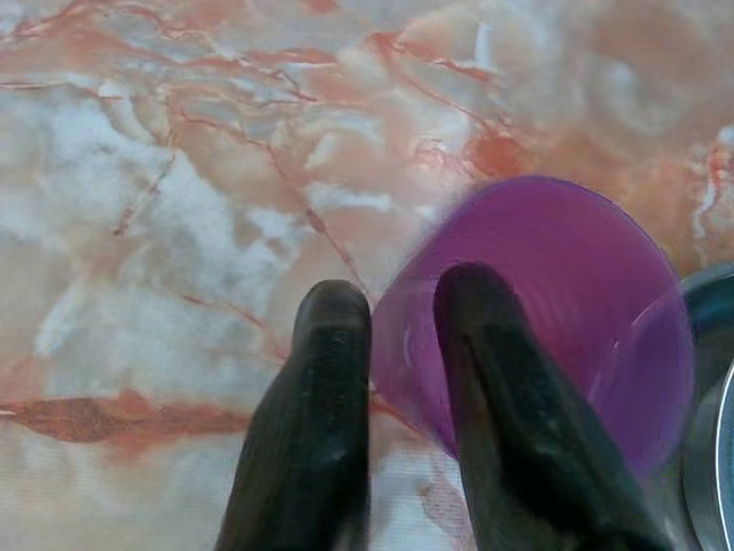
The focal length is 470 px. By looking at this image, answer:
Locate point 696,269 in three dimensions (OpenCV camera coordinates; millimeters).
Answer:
(154, -3, 217)

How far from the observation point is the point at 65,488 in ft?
0.55

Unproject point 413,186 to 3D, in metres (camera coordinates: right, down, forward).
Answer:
(0.021, -0.041, 0.218)

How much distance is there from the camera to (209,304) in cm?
19.3

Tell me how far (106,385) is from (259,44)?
175 mm

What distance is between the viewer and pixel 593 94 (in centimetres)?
24.5

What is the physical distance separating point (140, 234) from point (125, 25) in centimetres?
11.5

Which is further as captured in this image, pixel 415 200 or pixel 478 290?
pixel 415 200

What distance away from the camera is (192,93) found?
0.736 feet

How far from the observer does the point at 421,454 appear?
0.18 m

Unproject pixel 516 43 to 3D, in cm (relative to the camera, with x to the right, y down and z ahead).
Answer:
(8.1, -12.5, 25.1)

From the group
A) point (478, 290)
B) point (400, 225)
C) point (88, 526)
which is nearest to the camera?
point (478, 290)

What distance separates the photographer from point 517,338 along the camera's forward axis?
0.244ft

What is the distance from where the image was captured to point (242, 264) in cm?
19.9

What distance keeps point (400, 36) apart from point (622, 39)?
0.12 metres

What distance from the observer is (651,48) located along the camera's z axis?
25.9 cm

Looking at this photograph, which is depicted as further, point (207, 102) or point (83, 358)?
point (207, 102)

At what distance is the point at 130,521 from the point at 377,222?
0.489 ft

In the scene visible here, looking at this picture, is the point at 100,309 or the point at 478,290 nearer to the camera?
the point at 478,290

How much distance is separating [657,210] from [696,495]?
129 mm

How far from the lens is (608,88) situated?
0.809ft

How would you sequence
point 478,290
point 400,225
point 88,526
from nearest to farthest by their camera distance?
point 478,290, point 88,526, point 400,225

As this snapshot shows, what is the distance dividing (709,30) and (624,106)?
0.08 meters
